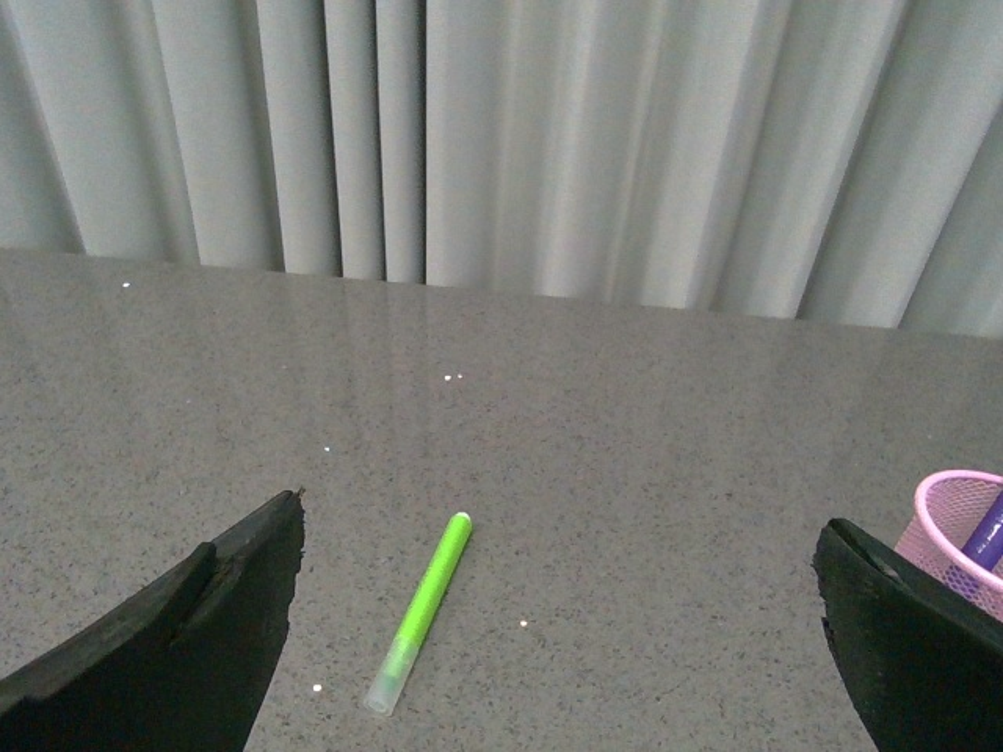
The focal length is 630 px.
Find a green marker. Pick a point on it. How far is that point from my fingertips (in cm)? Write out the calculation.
Where the fingertips would meet: at (555, 517), depth: about 10.2 cm
Green marker: at (412, 630), depth: about 33.6 cm
Ahead = object depth - fingertip depth = 33.6 - 10.2 = 23.4 cm
Right of the fingertips: about -5.6 cm
Down from the fingertips: about 11.1 cm
Straight-line distance = sqrt(ahead^2 + right^2 + down^2) = sqrt(23.4^2 + (-5.6)^2 + 11.1^2) = 26.5 cm
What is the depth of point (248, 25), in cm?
61.3
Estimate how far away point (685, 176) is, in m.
0.64
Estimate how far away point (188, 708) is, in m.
0.07
